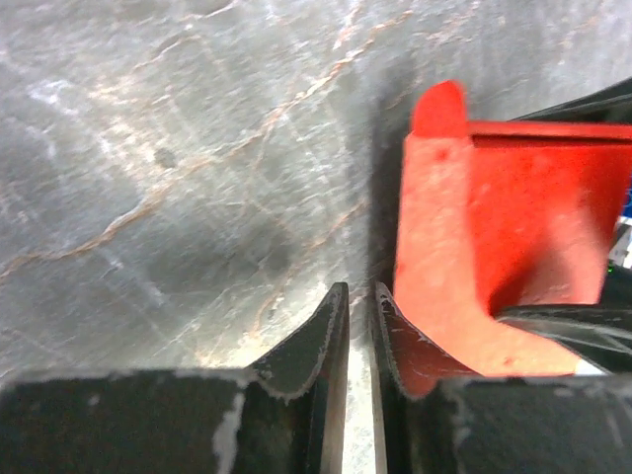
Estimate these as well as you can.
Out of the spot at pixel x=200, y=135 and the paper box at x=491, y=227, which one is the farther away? the paper box at x=491, y=227
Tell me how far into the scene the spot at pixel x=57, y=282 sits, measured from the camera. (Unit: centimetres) It's 10.7 centimetres away.
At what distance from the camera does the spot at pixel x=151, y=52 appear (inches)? Approximately 4.1 inches.
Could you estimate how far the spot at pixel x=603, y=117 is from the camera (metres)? I'd estimate 0.176 metres.
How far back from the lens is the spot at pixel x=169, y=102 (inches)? Close to 4.3 inches.
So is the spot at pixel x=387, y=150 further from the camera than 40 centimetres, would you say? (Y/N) N
